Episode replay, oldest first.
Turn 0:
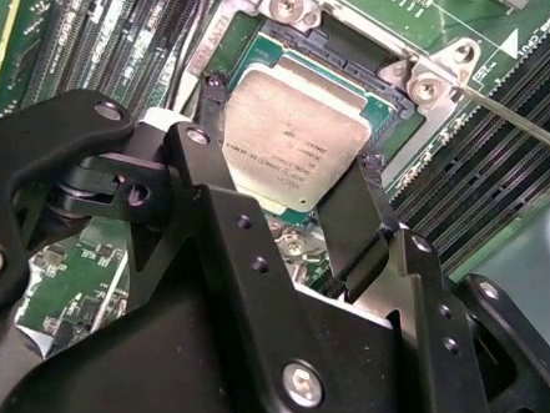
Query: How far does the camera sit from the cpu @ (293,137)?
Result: In this image, the depth of the cpu @ (293,137) is roughly 14.5 cm.
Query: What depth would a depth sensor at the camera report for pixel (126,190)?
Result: Measured from the camera, pixel (126,190) is 10.5 cm away.
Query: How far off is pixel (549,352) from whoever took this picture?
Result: The depth at pixel (549,352) is 10.7 cm.
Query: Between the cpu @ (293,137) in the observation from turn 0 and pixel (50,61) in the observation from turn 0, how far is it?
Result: The straight-line distance between pixel (50,61) in the observation from turn 0 and the cpu @ (293,137) in the observation from turn 0 is 7.3 cm.
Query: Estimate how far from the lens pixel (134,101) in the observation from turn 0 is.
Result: Relative to the camera, pixel (134,101) in the observation from turn 0 sits at a depth of 14.5 cm.
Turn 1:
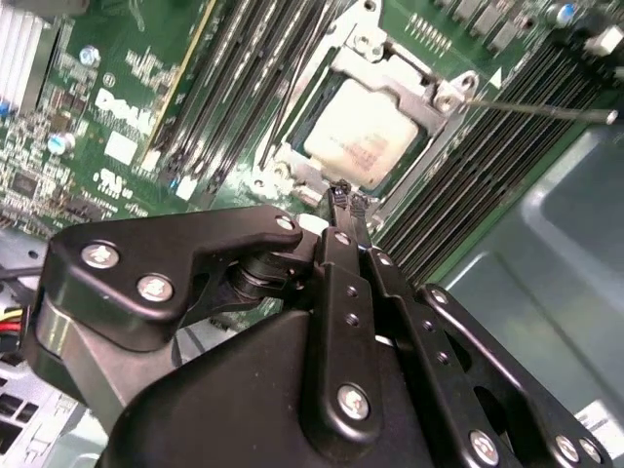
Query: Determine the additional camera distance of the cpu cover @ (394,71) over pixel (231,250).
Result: The camera's distance to the cpu cover @ (394,71) is greater than its distance to pixel (231,250) by 7.1 cm.
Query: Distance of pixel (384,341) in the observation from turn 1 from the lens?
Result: Looking through the camera, pixel (384,341) in the observation from turn 1 is about 9.9 cm away.
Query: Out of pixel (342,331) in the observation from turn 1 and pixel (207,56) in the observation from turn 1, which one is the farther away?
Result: Between pixel (342,331) in the observation from turn 1 and pixel (207,56) in the observation from turn 1, the greater distance from the camera belongs to pixel (207,56) in the observation from turn 1.
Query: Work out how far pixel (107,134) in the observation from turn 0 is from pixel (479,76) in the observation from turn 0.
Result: The vector from pixel (107,134) in the observation from turn 0 to pixel (479,76) in the observation from turn 0 has a length of 10.6 cm.
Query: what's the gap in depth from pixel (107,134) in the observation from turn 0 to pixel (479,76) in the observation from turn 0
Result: Pixel (479,76) in the observation from turn 0 is more remote from the camera than pixel (107,134) in the observation from turn 0 by 4.5 cm.
